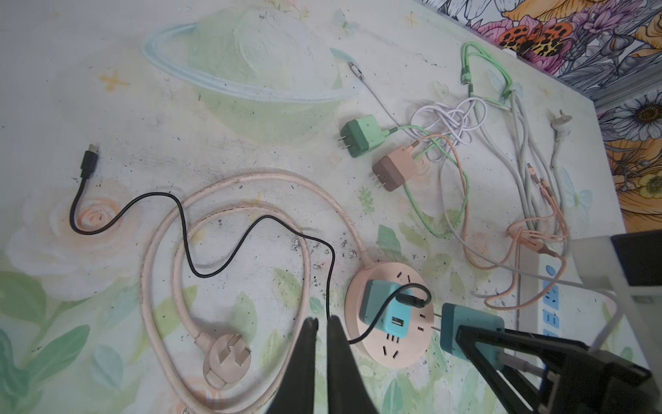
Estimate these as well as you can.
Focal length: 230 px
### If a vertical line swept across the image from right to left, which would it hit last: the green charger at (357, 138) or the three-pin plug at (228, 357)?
the three-pin plug

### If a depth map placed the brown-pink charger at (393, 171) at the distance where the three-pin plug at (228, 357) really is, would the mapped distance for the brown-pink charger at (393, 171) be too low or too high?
too low

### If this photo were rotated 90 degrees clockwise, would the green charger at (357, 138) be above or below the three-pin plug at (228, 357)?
below

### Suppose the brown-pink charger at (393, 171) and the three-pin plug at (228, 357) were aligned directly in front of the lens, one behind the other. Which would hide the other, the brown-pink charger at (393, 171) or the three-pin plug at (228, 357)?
the three-pin plug

